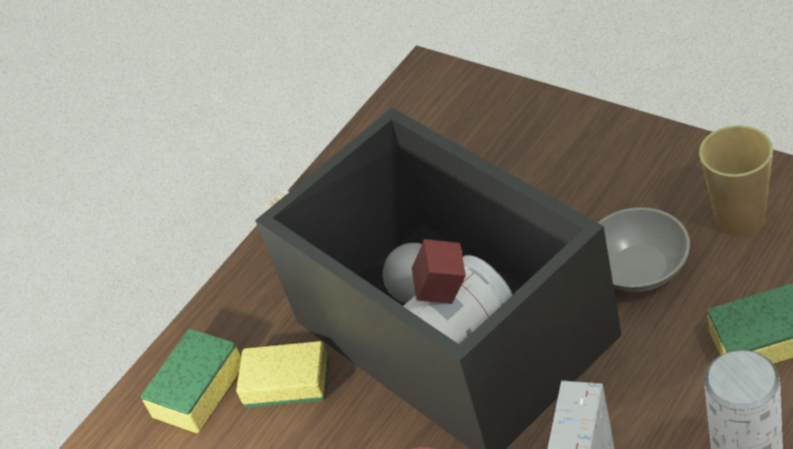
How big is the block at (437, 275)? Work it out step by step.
Actual size ≈ 6.0 cm
Endpoints: (435, 301), (441, 241)
Size in pixels = √((441 - 435)² + (301 - 241)²) = 60 px
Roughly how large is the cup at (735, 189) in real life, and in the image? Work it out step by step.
Actual size ≈ 12.0 cm
Endpoints: (735, 125), (735, 236)
Size in pixels = 236 - 125 = 111 px
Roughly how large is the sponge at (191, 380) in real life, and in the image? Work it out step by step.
Actual size ≈ 10.6 cm
Endpoints: (164, 421), (220, 338)
Size in pixels = √((220 - 164)² + (421 - 338)²) = 100 px
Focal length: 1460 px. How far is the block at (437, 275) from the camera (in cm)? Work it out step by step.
Distance = focal length × actual size / size in pixels = 1460 × 6.0 / 60 = 146.0 cm
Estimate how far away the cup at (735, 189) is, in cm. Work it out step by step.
Distance = focal length × actual size / size in pixels = 1460 × 12.0 / 111 = 157.8 cm
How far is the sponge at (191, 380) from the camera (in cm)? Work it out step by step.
Distance = focal length × actual size / size in pixels = 1460 × 10.6 / 100 = 154.8 cm
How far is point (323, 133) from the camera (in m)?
2.861
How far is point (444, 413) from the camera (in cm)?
145.4
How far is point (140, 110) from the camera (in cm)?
302.8
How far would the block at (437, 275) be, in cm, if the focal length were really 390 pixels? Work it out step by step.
Distance = focal length × actual size / size in pixels = 390 × 6.0 / 60 = 39.0 cm
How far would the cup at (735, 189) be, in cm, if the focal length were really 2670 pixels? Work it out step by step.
Distance = focal length × actual size / size in pixels = 2670 × 12.0 / 111 = 288.6 cm
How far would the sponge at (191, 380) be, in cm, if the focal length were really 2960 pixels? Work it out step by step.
Distance = focal length × actual size / size in pixels = 2960 × 10.6 / 100 = 313.8 cm
